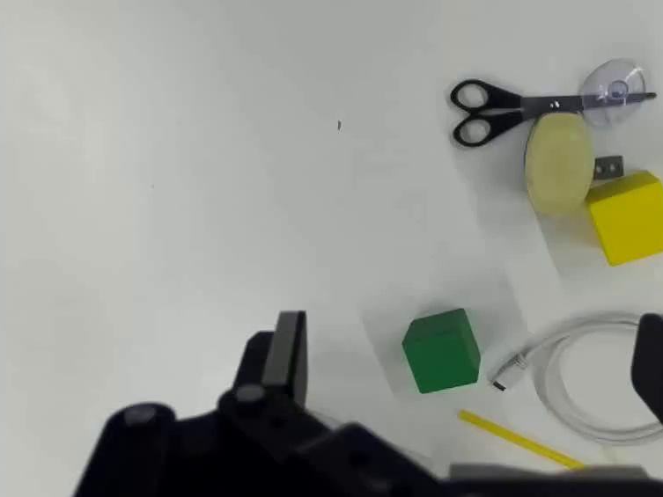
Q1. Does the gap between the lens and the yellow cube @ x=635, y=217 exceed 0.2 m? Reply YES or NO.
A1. YES

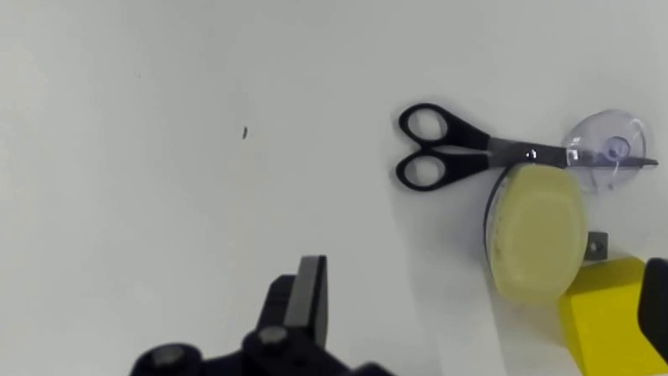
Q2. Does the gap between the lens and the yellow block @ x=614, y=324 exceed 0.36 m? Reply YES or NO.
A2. NO

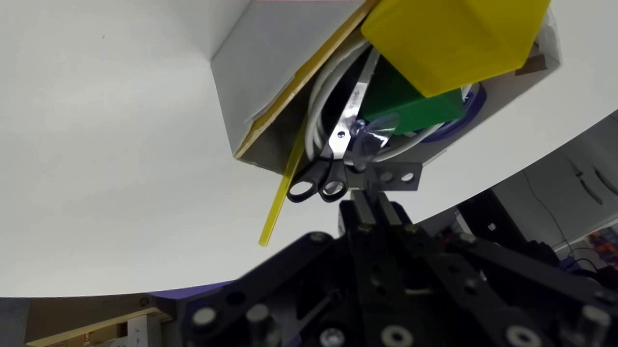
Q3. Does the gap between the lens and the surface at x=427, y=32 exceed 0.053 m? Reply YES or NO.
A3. YES

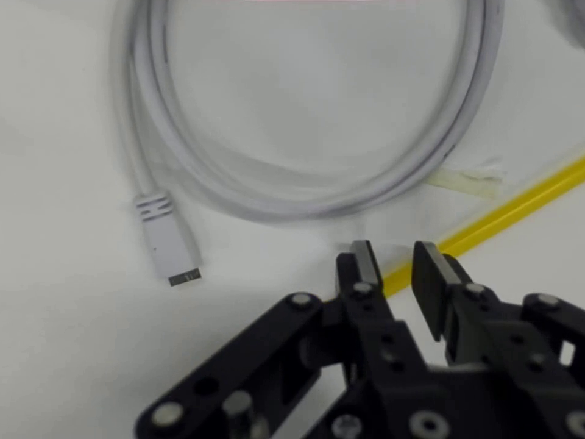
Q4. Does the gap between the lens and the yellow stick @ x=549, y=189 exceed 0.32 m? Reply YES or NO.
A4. NO

